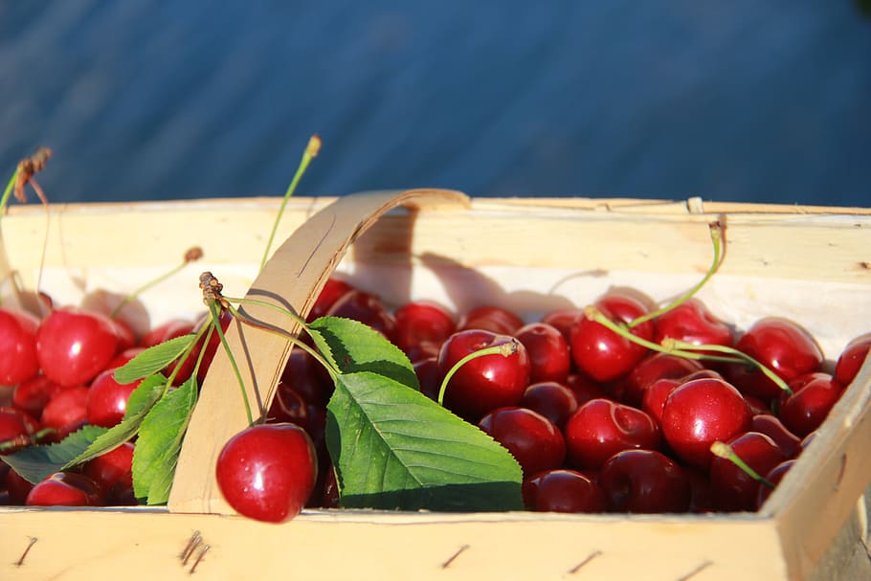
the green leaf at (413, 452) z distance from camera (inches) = 12.9
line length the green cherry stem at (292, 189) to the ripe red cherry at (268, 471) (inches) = 4.2
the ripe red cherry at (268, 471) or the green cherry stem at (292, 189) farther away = green cherry stem
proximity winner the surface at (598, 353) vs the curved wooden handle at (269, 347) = curved wooden handle at (269, 347)
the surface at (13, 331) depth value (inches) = 17.6
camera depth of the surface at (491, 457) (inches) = 12.9
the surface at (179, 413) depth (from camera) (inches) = 13.5
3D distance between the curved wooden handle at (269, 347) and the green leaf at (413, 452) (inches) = 1.7
